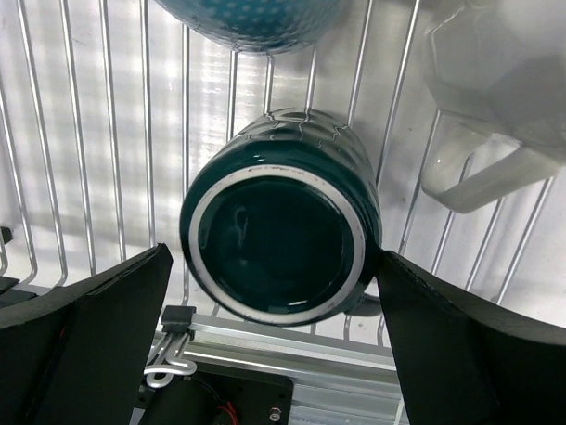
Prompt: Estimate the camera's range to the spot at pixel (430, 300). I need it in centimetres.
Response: 9cm

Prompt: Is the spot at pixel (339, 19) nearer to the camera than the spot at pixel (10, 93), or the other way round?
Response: the spot at pixel (339, 19)

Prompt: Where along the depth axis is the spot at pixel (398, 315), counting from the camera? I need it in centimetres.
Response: 12cm

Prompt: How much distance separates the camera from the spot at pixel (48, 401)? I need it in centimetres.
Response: 8cm

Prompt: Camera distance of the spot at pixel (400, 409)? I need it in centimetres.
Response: 34cm

